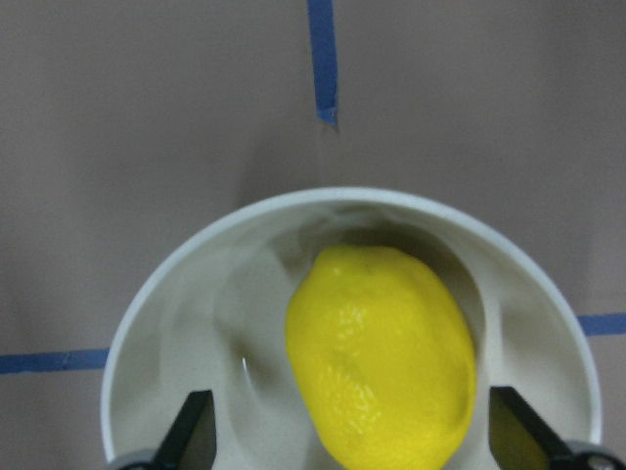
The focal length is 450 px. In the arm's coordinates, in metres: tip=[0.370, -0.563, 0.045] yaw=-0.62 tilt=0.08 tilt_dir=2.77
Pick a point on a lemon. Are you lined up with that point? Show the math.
Lemon: at (381, 357)
Going straight down, the gripper lands at: (348, 398)
Error right in the image ≈ 0.011 m
Error up in the image ≈ 0.018 m
Image right, in the arm's axes = (cos(yaw), sin(yaw)) = (cos(-0.62), sin(-0.62)) = (0.814, -0.581)
Image up, in the arm's axes = (-sin(yaw), cos(yaw)) = (0.581, 0.814)
Move = error right × image right + error up × image up = 0.011 × (0.814, -0.581) + 0.018 × (0.581, 0.814) = (0.019, 0.008) m
Target = tip + move = (0.370, -0.563) + (0.019, 0.008) = (0.389, -0.555) m
Length of the move = √(0.019² + 0.008²) = 0.021 m
Lined up (within 0.02 m)? 0.021 ≥ 0.02, so no
